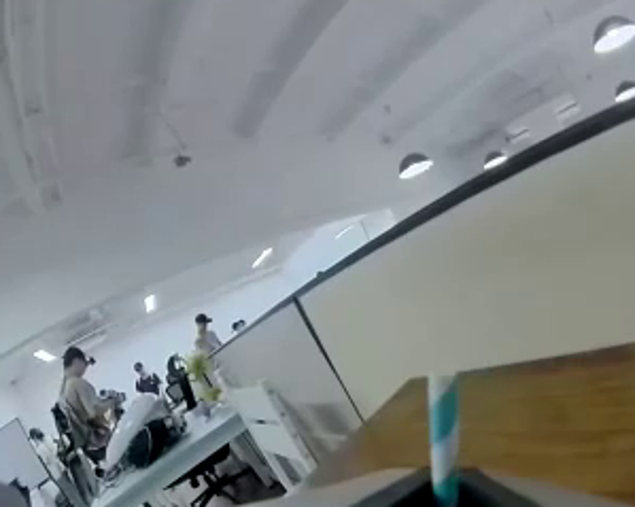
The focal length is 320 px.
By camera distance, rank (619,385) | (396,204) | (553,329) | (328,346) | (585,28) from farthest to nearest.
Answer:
(396,204)
(585,28)
(328,346)
(553,329)
(619,385)

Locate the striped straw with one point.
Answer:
(442, 440)

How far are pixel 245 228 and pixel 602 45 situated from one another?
15.939 feet

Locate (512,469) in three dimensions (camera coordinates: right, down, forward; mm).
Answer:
(160, 196, 207)

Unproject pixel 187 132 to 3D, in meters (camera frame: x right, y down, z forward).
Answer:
(-1.668, -1.498, 4.224)

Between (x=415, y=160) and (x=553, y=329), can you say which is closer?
(x=553, y=329)

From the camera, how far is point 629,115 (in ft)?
0.728

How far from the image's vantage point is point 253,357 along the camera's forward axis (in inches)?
51.50

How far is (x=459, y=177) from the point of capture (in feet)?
20.239

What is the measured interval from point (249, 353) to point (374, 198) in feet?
15.792

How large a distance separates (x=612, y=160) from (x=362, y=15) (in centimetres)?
397.6

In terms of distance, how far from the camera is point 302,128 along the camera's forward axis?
5021 mm

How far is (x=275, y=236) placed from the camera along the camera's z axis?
15.757ft

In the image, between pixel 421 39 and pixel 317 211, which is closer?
pixel 421 39

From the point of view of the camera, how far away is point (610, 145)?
0.245m

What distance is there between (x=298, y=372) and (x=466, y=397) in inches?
27.88

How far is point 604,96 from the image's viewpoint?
12.356 ft

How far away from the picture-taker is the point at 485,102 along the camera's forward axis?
5.030 metres
